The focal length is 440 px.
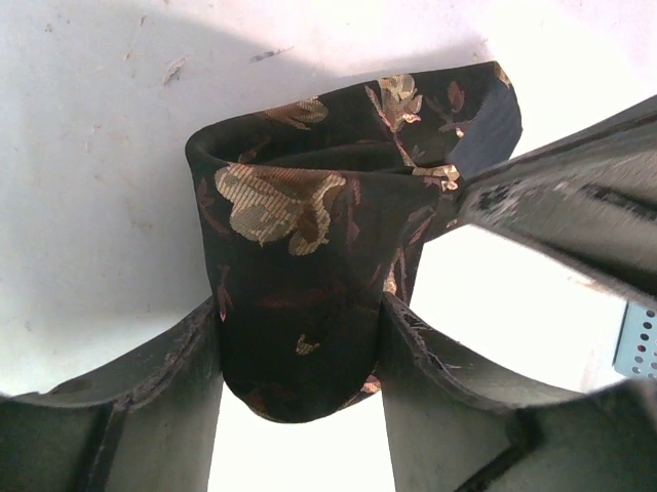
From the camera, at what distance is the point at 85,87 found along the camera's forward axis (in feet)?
0.354

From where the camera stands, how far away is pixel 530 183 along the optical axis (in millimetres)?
125

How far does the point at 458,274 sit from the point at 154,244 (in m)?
0.175

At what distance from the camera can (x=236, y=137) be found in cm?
13.0

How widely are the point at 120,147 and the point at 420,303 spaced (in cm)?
16.5

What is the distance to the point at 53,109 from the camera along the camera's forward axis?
10.4cm

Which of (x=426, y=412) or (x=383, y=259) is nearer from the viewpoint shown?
(x=426, y=412)

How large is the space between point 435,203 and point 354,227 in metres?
0.033

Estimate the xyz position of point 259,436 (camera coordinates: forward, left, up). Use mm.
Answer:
(179, 29, -78)

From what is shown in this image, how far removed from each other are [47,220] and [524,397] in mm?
113

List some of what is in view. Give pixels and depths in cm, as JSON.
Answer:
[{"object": "roll", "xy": [303, 257], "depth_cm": 10.2}]

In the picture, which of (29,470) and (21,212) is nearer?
(29,470)

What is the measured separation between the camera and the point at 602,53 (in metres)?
0.305

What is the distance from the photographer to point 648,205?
120 millimetres

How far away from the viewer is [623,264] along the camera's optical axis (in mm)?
129

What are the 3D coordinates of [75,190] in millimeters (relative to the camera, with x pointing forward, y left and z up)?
(112, 66, 15)

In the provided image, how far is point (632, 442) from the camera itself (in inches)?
1.44

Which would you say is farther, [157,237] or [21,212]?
[157,237]
